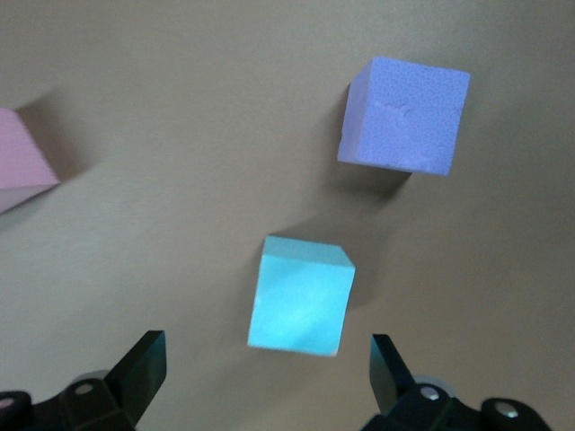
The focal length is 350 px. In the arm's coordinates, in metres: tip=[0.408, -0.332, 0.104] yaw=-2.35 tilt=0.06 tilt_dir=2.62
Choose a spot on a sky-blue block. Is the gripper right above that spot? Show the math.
Sky-blue block: pixel (306, 277)
Where the gripper would land: (272, 307)
Gap right in the picture ~ 0.022 m
Gap up in the picture ~ 0.019 m
Picture right, in the arm's axes = (cos(yaw), sin(yaw)) = (cos(-2.35), sin(-2.35)) = (-0.703, -0.711)
Picture up, in the arm's axes = (-sin(yaw), cos(yaw)) = (0.711, -0.703)
Move = gap right * picture right + gap up * picture up = 0.022 * (-0.703, -0.711) + 0.019 * (0.711, -0.703) = (-0.002, -0.029) m
Goal = tip + move = (0.408, -0.332) + (-0.002, -0.029) = (0.406, -0.361) m
Length of the move = sqrt((-0.002)**2 + (-0.029)**2) = 0.029 m
Lined up (within 0.02 m)? 0.029 >= 0.02, so no
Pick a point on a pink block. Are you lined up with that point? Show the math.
Pink block: pixel (27, 175)
Where the gripper would land: (272, 307)
Gap right in the picture ~ -0.162 m
Gap up in the picture ~ 0.084 m
Picture right, in the arm's axes = (cos(yaw), sin(yaw)) = (cos(-2.35), sin(-2.35)) = (-0.703, -0.711)
Picture up, in the arm's axes = (-sin(yaw), cos(yaw)) = (0.711, -0.703)
Move = gap right * picture right + gap up * picture up = -0.162 * (-0.703, -0.711) + 0.084 * (0.711, -0.703) = (0.174, 0.056) m
Goal = tip + move = (0.408, -0.332) + (0.174, 0.056) = (0.582, -0.276) m
Length of the move = sqrt(0.174**2 + 0.056**2) = 0.183 m
Lined up (within 0.02 m)? 0.183 >= 0.02, so no
